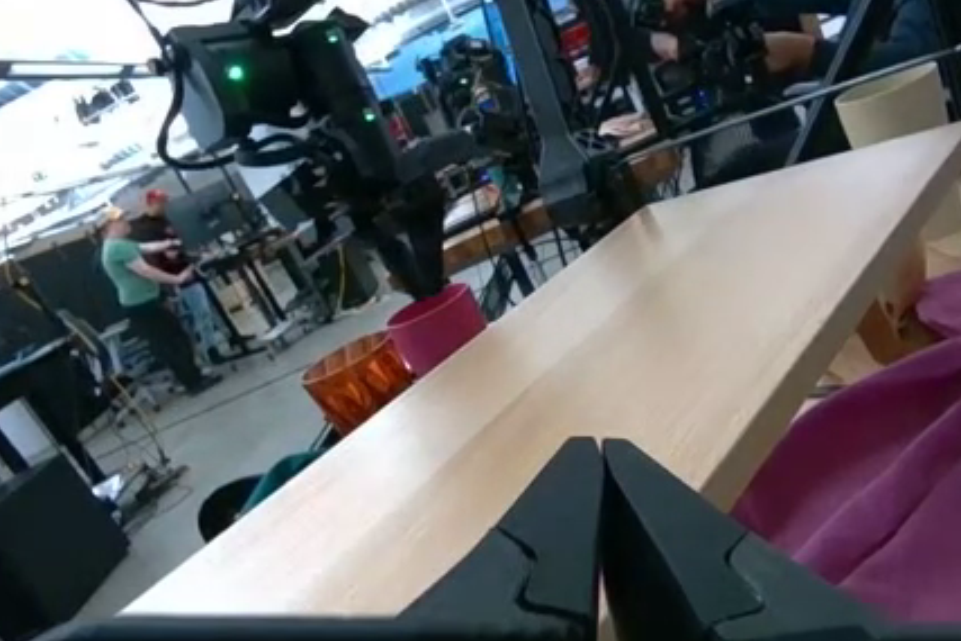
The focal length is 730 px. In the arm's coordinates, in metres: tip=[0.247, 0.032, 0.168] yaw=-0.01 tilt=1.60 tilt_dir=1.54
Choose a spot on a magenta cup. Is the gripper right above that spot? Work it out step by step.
Magenta cup: pixel (444, 329)
Going straight down, the gripper lands: below the image
Offset right in the image: about -0.112 m
Offset up in the image: about 0.392 m
Image right, in the arm's axes = (cos(yaw), sin(yaw)) = (cos(-0.01), sin(-0.01)) = (1.000, -0.010)
Image up, in the arm's axes = (-sin(yaw), cos(yaw)) = (0.010, 1.000)
Move = offset right * image right + offset up * image up = -0.112 * (1.000, -0.010) + 0.392 * (0.010, 1.000) = (-0.108, 0.393) m
Target = tip + move = (0.247, 0.032) + (-0.108, 0.393) = (0.139, 0.425) m
Length of the move = sqrt((-0.108)^2 + 0.393^2) = 0.408 m
Lined up (within 0.02 m)? 0.408 >= 0.02, so no
